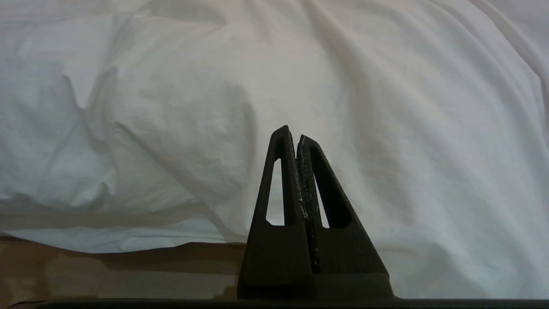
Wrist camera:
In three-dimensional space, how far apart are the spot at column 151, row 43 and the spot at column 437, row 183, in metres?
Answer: About 0.326 m
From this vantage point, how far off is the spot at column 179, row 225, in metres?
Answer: About 0.442 m
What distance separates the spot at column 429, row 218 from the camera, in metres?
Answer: About 0.240 m
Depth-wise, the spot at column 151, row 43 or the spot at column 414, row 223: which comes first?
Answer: The spot at column 414, row 223
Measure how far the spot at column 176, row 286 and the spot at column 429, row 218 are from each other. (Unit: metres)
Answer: About 0.668 m
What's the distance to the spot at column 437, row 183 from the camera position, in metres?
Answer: About 0.248 m
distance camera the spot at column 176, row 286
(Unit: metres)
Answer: About 0.705 m
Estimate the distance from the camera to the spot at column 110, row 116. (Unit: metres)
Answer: About 0.292 m
